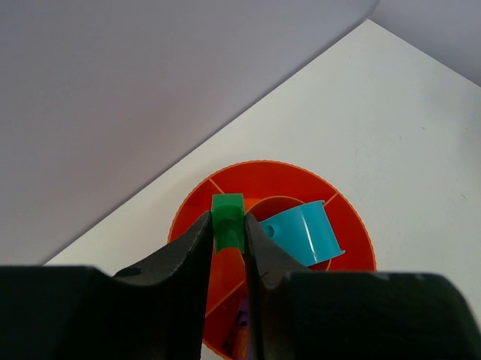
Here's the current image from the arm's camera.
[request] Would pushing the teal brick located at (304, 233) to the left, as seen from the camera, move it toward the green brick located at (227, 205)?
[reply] Yes.
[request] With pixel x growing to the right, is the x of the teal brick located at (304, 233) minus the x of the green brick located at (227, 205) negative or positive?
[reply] Positive.
